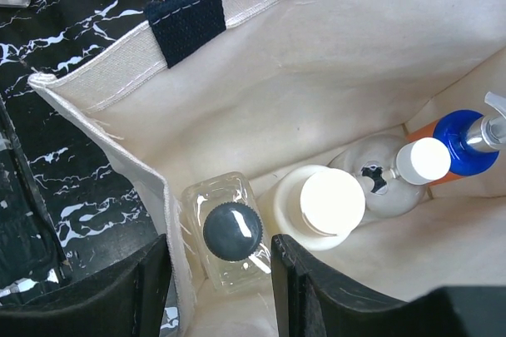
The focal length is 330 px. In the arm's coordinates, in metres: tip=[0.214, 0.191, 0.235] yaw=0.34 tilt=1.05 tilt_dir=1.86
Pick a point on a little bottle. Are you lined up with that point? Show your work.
Little bottle: at (231, 233)
Going straight down, the gripper lands at: (218, 243)
Gap right in the image ≈ 0.007 m
Gap up in the image ≈ 0.006 m
Image right, in the arm's axes = (cos(yaw), sin(yaw)) = (cos(0.34), sin(0.34)) = (0.943, 0.333)
Image up, in the arm's axes = (-sin(yaw), cos(yaw)) = (-0.333, 0.943)
Move = gap right × image right + gap up × image up = 0.007 × (0.943, 0.333) + 0.006 × (-0.333, 0.943) = (0.005, 0.008) m
Target = tip + move = (0.214, 0.191) + (0.005, 0.008) = (0.219, 0.199) m
Distance to move = √(0.005² + 0.008²) = 0.009 m
Lined up (within 0.02 m)? 0.009 < 0.02, so yes
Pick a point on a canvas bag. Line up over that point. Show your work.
Canvas bag: at (323, 75)
Going straight down, the gripper lands at: (218, 243)
Gap right in the image ≈ 0.083 m
Gap up in the image ≈ 0.133 m
Image right, in the arm's axes = (cos(yaw), sin(yaw)) = (cos(0.34), sin(0.34)) = (0.943, 0.333)
Image up, in the arm's axes = (-sin(yaw), cos(yaw)) = (-0.333, 0.943)
Move = gap right × image right + gap up × image up = 0.083 × (0.943, 0.333) + 0.133 × (-0.333, 0.943) = (0.034, 0.153) m
Target = tip + move = (0.214, 0.191) + (0.034, 0.153) = (0.248, 0.344) m
Distance to move = √(0.034² + 0.153²) = 0.157 m
Already lined up (within 0.02 m)? 0.157 ≥ 0.02, so no
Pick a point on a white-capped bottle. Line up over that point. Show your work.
White-capped bottle: at (327, 204)
Going straight down, the gripper lands at: (218, 243)
Gap right in the image ≈ 0.075 m
Gap up in the image ≈ 0.027 m
Image right, in the arm's axes = (cos(yaw), sin(yaw)) = (cos(0.34), sin(0.34)) = (0.943, 0.333)
Image up, in the arm's axes = (-sin(yaw), cos(yaw)) = (-0.333, 0.943)
Move = gap right × image right + gap up × image up = 0.075 × (0.943, 0.333) + 0.027 × (-0.333, 0.943) = (0.062, 0.050) m
Target = tip + move = (0.214, 0.191) + (0.062, 0.050) = (0.276, 0.241) m
Distance to move = √(0.062² + 0.050²) = 0.080 m
Already lined up (within 0.02 m)? 0.080 ≥ 0.02, so no
